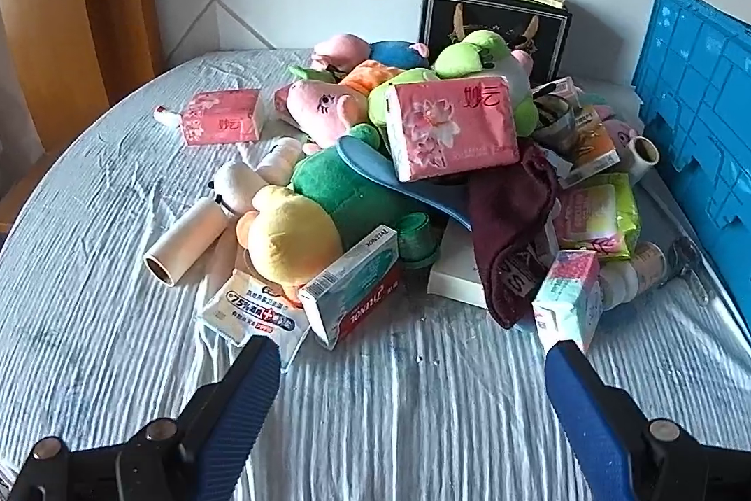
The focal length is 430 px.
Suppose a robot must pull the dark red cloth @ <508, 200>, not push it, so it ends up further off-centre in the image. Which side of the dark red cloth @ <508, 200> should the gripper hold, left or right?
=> right
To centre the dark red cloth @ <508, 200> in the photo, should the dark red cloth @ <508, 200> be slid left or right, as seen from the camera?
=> left
